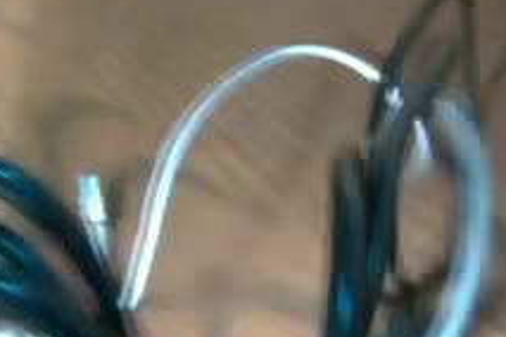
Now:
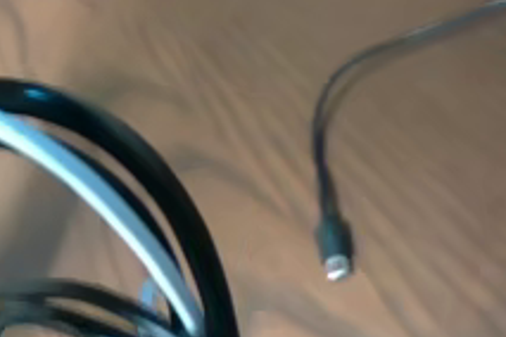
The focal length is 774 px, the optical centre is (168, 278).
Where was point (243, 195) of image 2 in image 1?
[201, 194]
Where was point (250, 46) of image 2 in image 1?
[185, 48]
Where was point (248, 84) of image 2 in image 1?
[188, 85]
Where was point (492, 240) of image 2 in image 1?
[438, 191]
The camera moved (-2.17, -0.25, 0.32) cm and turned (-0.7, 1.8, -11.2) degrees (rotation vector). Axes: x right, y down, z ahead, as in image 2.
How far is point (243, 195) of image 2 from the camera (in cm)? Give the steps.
In image 1: (201, 194)
Lens distortion: small
Without the rotation = (201, 194) rotated by (0.7, -1.8, 11.2) degrees = (193, 190)
Shift in x = 193 − 243 = -50 px
Pixels from centre = 193 − 168 = 25 px
Depth = (focal length × move right − pixels from centre × move ahead) ÷ shift = (774 × (-2.17) − 25 × 0.32) ÷ (-50) = (-1679.58 − 8) ÷ (-50) = -1687.58 ÷ (-50) = 33.8 cm
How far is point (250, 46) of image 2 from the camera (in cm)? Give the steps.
In image 1: (185, 48)
Lens distortion: small
Without the rotation = (185, 48) rotated by (0.7, -1.8, 11.2) degrees = (206, 43)
Shift in x = 206 − 250 = -44 px
Pixels from centre = 206 − 168 = 38 px
Depth = (focal length × move right − pixels from centre × move ahead) ÷ shift = (774 × (-2.17) − 38 × 0.32) ÷ (-44) = (-1679.58 − 12.16) ÷ (-44) = -1691.74 ÷ (-44) = 38.4 cm
